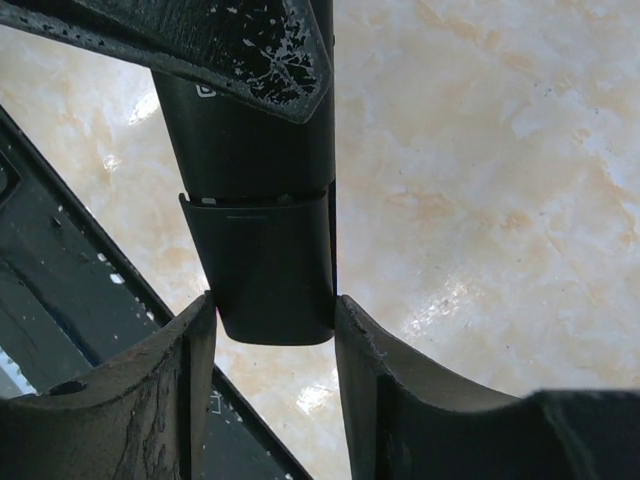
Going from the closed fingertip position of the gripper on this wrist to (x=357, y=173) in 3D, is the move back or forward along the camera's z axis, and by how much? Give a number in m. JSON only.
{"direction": "forward", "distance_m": 0.118}

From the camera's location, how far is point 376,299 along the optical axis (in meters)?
0.276

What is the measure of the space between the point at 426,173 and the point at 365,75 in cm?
6.8

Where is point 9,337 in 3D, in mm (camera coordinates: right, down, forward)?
(-231, 73, 302)

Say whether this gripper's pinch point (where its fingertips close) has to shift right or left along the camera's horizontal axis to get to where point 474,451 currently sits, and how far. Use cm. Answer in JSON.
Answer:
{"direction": "right", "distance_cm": 3.2}

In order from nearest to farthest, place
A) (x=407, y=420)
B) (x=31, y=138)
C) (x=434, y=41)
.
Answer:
(x=407, y=420)
(x=434, y=41)
(x=31, y=138)

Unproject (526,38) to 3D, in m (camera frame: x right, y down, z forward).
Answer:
(0.113, -0.111, 0.246)

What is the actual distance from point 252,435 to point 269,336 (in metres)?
0.191

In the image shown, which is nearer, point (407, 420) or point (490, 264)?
point (407, 420)

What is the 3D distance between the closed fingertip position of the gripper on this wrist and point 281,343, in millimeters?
14

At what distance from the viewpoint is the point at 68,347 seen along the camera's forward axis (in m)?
0.298

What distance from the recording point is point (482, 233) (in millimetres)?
264

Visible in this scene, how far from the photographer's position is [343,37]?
25.5 centimetres

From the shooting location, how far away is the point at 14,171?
0.286 meters

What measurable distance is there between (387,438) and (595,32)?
0.260 metres

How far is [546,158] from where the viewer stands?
254 millimetres

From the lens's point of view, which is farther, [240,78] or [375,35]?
[375,35]

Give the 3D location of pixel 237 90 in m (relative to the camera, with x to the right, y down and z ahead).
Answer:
(-0.016, -0.029, 0.082)

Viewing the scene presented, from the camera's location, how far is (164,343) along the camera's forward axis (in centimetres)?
9.5

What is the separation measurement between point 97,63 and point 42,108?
0.052 meters

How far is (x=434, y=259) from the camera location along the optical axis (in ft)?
0.882

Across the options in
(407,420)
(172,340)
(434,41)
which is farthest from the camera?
(434,41)

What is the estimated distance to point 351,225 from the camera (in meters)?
0.271

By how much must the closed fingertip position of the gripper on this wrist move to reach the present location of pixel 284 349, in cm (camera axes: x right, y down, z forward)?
(-0.9, 5.2, 14.0)

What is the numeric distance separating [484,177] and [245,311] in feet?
0.594

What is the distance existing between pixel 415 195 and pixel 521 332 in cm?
10.5

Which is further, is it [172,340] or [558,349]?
[558,349]
